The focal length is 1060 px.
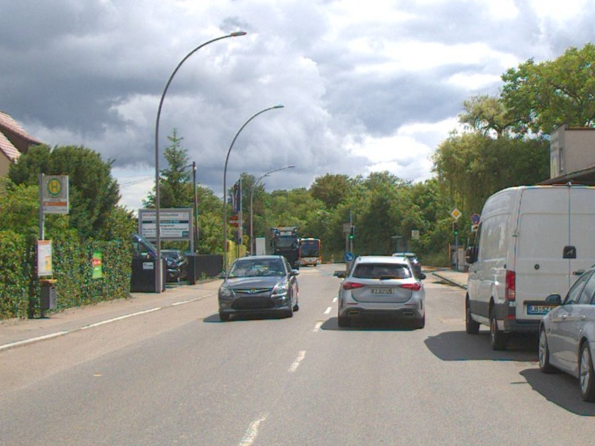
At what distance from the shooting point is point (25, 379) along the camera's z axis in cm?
1374

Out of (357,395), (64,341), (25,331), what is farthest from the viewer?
(25,331)

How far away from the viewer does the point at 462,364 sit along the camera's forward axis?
14.6 metres

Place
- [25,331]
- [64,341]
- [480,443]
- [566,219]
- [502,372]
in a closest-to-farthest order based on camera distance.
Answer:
[480,443] → [502,372] → [566,219] → [64,341] → [25,331]

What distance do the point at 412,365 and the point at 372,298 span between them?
6387mm

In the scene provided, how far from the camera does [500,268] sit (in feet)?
54.8

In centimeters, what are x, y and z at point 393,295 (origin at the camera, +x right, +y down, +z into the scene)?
(190, 135, 2081)

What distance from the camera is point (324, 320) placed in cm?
2378

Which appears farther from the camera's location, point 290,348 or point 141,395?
point 290,348

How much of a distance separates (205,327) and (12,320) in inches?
213

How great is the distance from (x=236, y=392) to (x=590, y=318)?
12.8 ft

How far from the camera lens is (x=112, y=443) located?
28.6ft

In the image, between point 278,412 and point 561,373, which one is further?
point 561,373

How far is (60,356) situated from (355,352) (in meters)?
4.63

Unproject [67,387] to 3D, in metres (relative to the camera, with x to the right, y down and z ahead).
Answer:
(-2.69, 1.84, 12.72)

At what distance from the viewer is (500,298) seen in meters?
16.7

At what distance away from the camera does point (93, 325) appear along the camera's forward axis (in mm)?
24851

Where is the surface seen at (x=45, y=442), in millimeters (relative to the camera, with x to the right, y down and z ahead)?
(-2027, 1693, 8757)

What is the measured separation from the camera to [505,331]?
16828 mm

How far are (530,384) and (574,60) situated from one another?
61.2 metres

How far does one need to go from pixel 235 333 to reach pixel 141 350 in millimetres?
2877

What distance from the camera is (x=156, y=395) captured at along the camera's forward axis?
37.8 ft

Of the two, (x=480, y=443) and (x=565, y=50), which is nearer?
(x=480, y=443)
